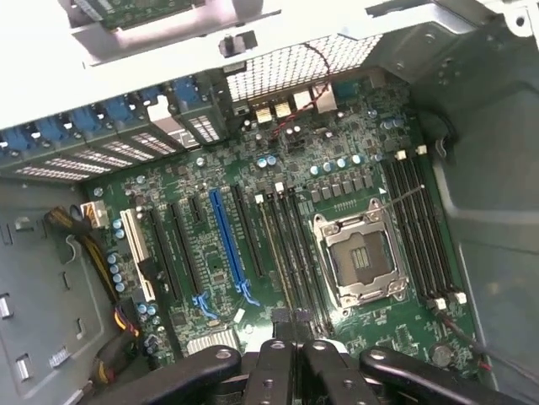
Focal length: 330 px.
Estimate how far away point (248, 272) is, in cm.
31.6
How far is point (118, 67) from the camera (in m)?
0.162
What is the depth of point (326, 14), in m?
0.165
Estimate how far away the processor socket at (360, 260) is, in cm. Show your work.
Physical span ≈ 8.2 cm
Opposite edges: (349, 217), (371, 300)
Apparent span = √((371 - 349)² + (300 - 217)²) = 86 px
Depth = focal length · physical span / apparent span = 330 · 8.2 / 86 = 31.5 cm
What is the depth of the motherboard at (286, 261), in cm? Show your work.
Physical span ≈ 30.5 cm
Opposite edges: (136, 307), (443, 215)
Apparent span = √((443 - 136)² + (307 - 215)²) = 320 px
Depth = focal length · physical span / apparent span = 330 · 30.5 / 320 = 31.5 cm
